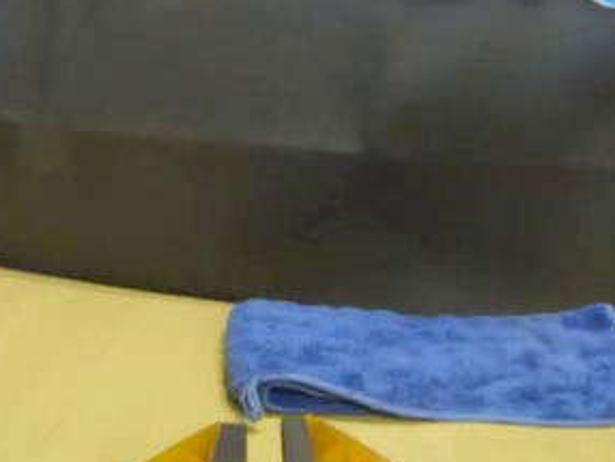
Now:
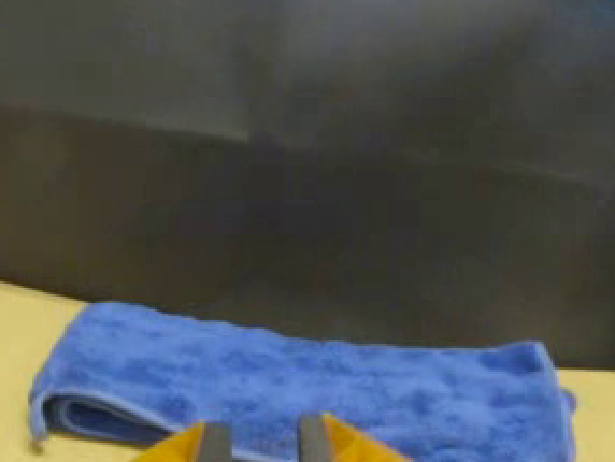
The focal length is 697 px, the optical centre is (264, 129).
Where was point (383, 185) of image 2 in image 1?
[473, 184]
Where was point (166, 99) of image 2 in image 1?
[288, 121]
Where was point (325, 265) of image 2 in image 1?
[428, 253]
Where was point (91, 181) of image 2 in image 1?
[224, 195]
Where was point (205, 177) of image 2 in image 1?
[325, 186]
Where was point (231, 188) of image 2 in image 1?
[347, 193]
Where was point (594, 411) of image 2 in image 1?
out of view
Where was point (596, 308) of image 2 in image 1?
out of view
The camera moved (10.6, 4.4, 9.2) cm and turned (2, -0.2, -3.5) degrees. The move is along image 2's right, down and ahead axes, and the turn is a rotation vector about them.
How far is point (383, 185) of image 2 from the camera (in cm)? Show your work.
In image 1: (473, 184)
Lens distortion: too large to triangulate
Estimated depth ≈ 57.8 cm
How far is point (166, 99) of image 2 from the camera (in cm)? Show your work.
In image 1: (288, 121)
Lens distortion: small
With the camera's turn undone = (288, 121) rotated by (-2, 0.2, 3.5) degrees = (290, 147)
Shift in x = 290 − 166 = 124 px
Pixels from centre = 290 − 264 = 26 px
Depth = (focal length × move right − pixels from centre × move ahead) / shift = (697 × 10.6 − 26 × 9.2) / 124 = (7388.2 − 239.2) / 124 = 7149 / 124 = 57.7 cm
